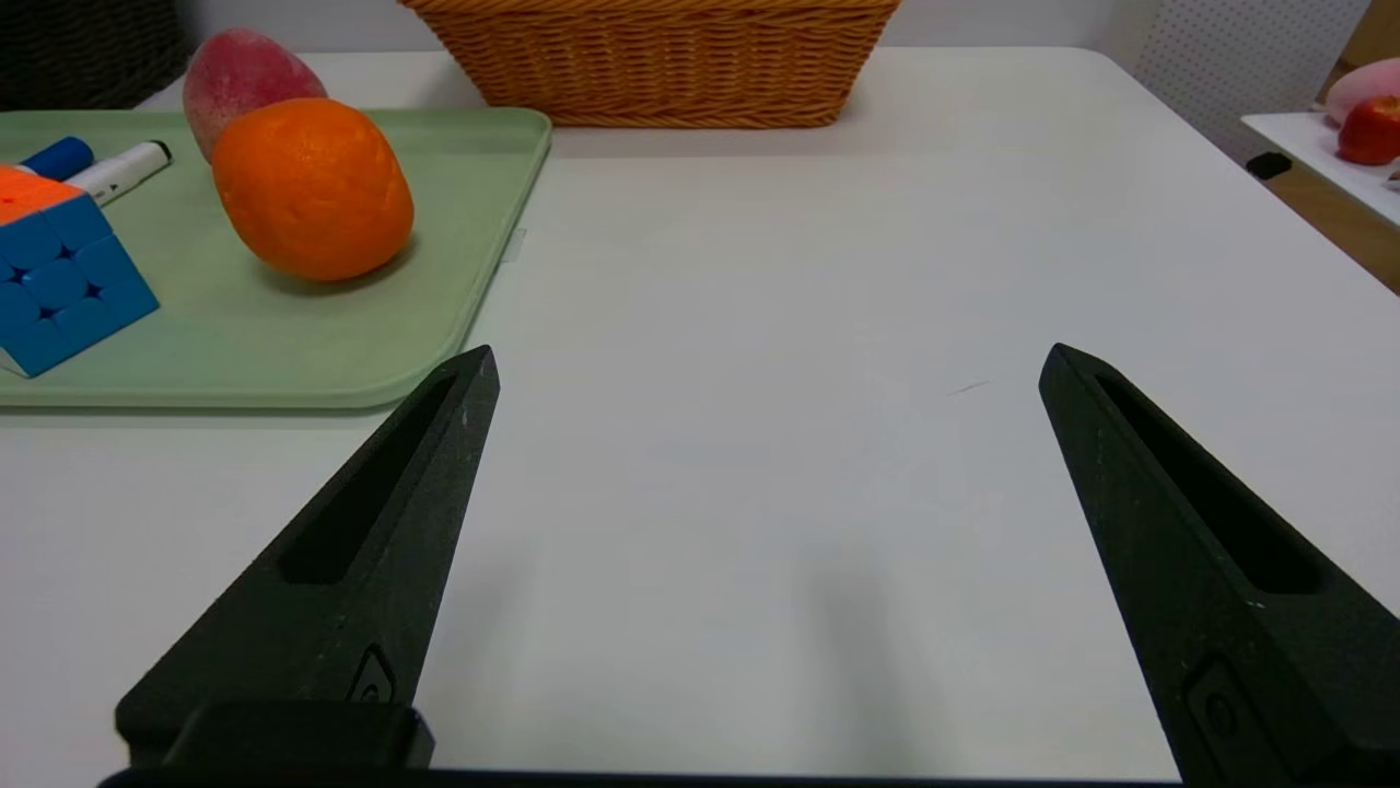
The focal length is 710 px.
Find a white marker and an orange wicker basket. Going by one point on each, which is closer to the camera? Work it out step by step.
White marker: at (109, 178), depth ~ 37.6 cm
Orange wicker basket: at (702, 64), depth ~ 41.5 cm
Compare the depths: 37.6 < 41.5
Closer: white marker
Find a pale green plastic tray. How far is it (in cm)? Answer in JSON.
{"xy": [259, 340], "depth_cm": 29.0}
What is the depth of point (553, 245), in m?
0.352
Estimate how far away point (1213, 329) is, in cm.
29.6
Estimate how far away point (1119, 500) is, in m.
0.102
